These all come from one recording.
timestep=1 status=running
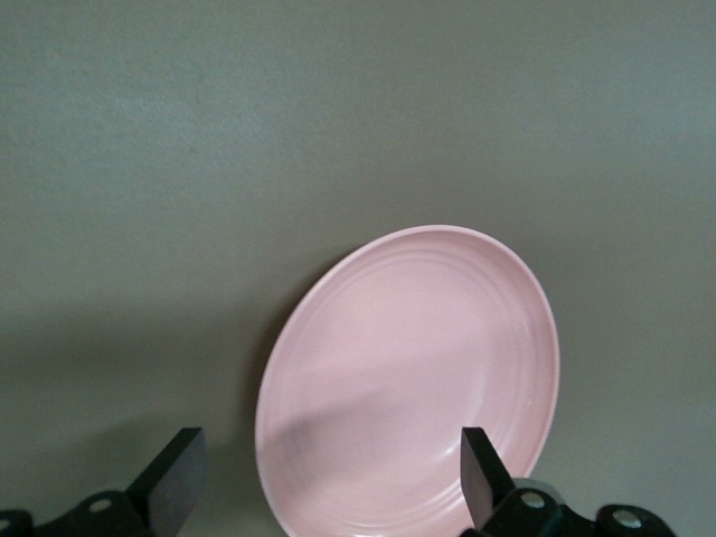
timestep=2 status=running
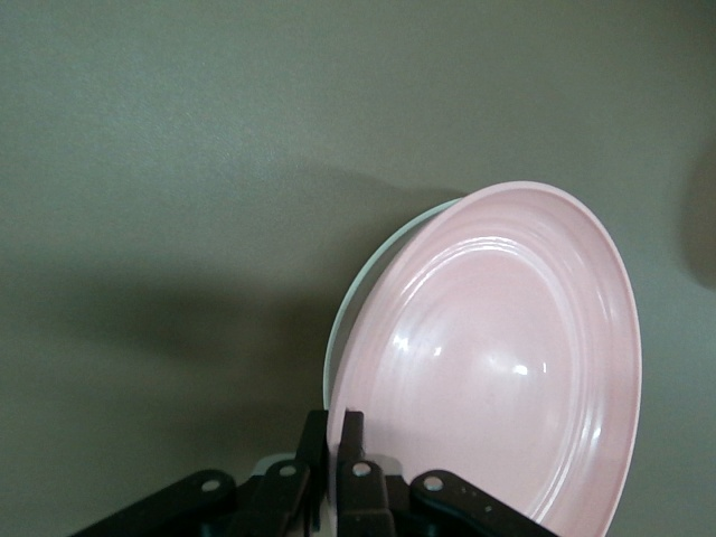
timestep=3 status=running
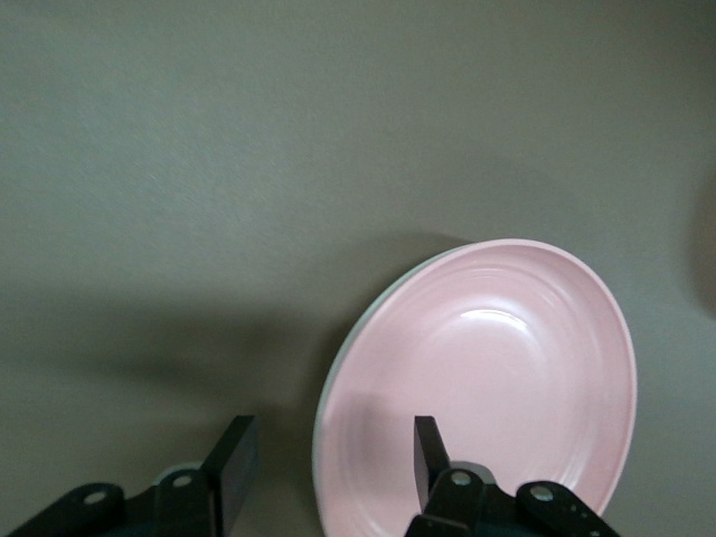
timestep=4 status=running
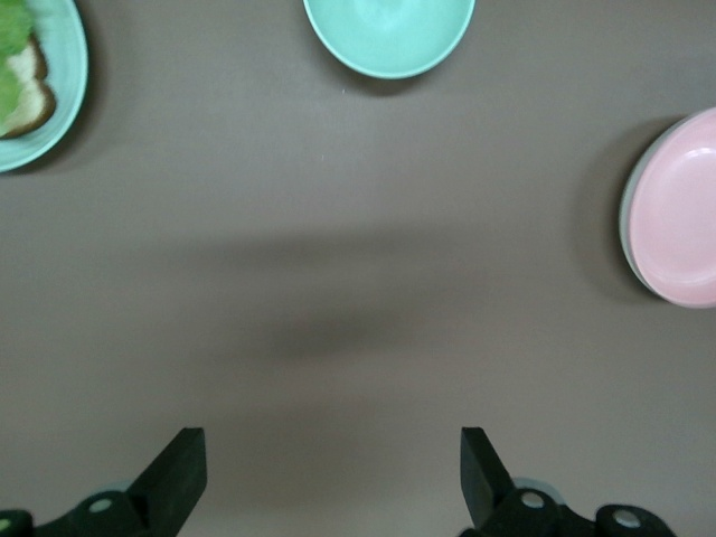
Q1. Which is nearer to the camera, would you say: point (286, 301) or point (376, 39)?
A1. Point (376, 39).

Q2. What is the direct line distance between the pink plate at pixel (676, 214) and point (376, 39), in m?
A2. 0.349 m.

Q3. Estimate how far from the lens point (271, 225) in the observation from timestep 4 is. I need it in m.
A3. 0.411 m.

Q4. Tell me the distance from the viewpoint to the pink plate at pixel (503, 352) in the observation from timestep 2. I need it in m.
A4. 0.202 m.

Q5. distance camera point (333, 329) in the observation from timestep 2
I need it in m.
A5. 0.235 m.

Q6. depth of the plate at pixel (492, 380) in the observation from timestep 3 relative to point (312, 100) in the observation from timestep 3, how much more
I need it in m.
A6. 0.035 m.

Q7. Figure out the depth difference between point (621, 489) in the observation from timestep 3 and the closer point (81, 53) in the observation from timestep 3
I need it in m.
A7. 0.116 m.

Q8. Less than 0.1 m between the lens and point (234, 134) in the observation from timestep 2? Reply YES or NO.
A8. NO.

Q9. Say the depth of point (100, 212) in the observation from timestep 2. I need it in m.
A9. 0.195 m.

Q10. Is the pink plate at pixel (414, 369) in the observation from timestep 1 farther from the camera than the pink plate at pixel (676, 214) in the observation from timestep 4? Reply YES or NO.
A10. NO.

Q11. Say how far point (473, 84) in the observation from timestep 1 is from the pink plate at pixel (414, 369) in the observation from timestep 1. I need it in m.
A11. 0.178 m.

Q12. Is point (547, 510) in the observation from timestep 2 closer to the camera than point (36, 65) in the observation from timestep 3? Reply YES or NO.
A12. NO.

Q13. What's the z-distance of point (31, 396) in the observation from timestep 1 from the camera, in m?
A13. 0.179 m.

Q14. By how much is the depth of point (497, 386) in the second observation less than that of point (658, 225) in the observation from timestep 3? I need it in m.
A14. 0.087 m.

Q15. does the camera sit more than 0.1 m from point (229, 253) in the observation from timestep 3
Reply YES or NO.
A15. YES.

